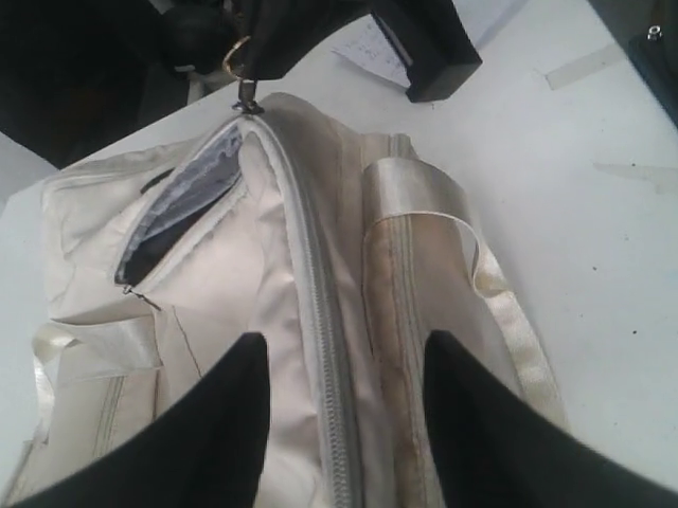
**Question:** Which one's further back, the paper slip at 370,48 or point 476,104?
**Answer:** the paper slip at 370,48

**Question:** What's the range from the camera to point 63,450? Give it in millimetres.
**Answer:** 391 mm

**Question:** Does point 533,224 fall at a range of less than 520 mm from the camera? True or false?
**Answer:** true

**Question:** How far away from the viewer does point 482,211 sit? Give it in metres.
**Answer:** 0.359 m

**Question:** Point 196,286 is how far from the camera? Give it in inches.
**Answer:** 13.7 in

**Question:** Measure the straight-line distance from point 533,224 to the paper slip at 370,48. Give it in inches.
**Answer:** 10.7 in

